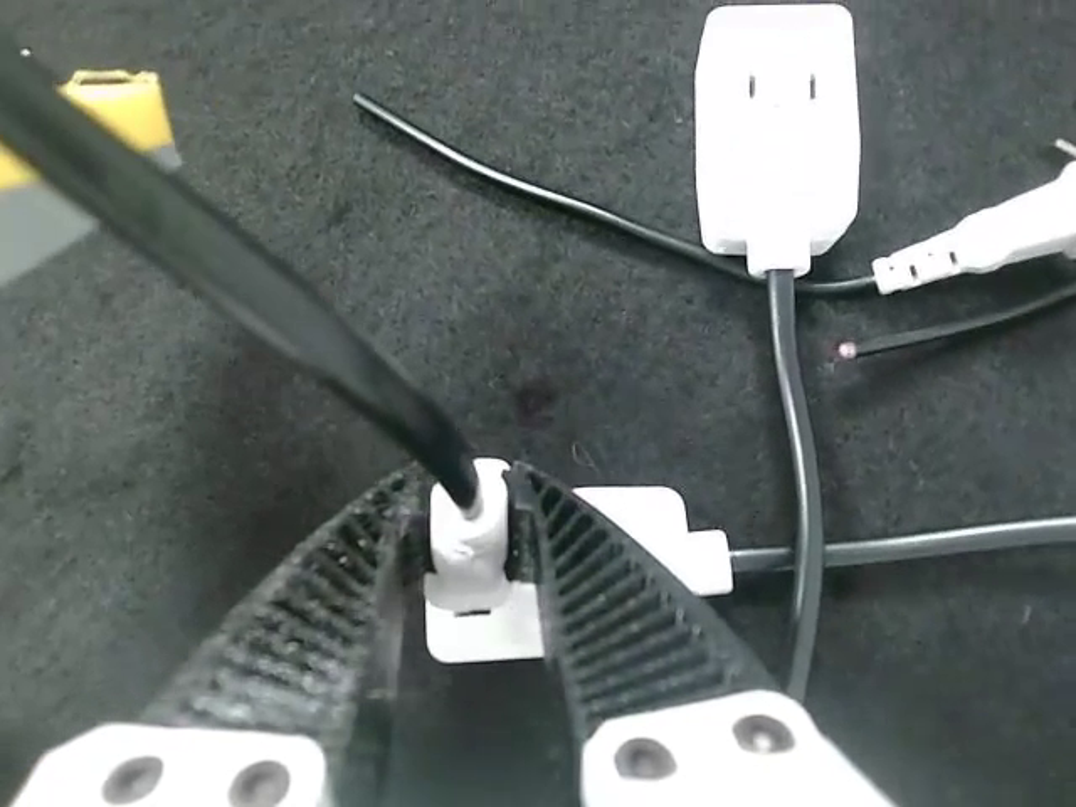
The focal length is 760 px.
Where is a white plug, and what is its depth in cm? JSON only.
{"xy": [775, 71], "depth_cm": 15.6}
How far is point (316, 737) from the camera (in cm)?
7.8
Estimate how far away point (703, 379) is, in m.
0.16
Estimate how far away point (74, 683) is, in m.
0.16
